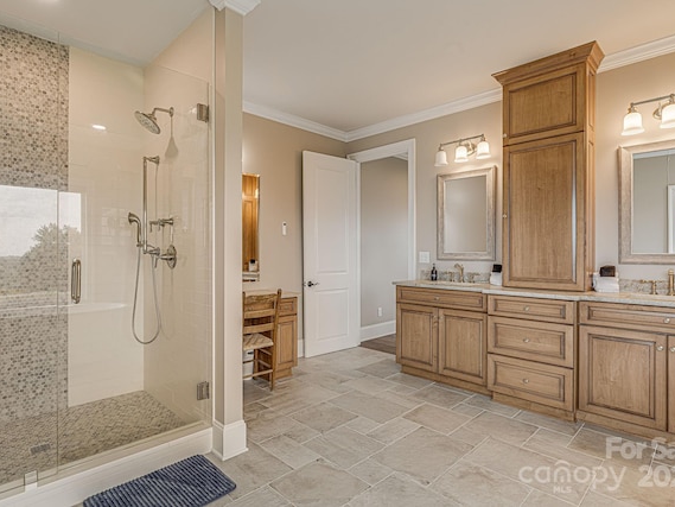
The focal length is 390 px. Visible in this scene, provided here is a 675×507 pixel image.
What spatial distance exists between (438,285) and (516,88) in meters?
1.86

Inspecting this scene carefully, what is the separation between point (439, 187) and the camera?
4.31 metres

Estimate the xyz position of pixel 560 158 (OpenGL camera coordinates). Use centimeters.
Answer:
(178, 76, -303)

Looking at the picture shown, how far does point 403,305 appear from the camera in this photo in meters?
3.97

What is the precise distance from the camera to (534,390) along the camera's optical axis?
9.68 ft

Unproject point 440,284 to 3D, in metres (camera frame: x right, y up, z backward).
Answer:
(1.00, -0.30, -3.73)

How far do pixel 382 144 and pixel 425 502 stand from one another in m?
3.98

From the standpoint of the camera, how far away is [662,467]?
220cm

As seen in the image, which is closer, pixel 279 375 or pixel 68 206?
pixel 68 206

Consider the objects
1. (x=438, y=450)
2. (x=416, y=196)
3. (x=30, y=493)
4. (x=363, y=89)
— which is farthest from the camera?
(x=416, y=196)

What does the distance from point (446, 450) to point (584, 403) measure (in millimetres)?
1141

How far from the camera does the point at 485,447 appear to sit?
8.12 feet

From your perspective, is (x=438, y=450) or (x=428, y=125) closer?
(x=438, y=450)

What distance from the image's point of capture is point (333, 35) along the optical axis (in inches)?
113

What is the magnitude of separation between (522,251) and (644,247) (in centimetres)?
87

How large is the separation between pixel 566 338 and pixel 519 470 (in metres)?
1.07

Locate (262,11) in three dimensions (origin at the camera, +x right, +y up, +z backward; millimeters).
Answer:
(-497, 1620, -2610)

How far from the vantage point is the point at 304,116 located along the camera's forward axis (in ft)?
15.3

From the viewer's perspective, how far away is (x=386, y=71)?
3463mm

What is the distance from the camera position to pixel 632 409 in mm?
2536

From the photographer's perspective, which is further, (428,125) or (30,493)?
(428,125)

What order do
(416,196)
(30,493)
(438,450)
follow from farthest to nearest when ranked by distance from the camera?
1. (416,196)
2. (438,450)
3. (30,493)

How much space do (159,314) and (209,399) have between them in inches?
31.8
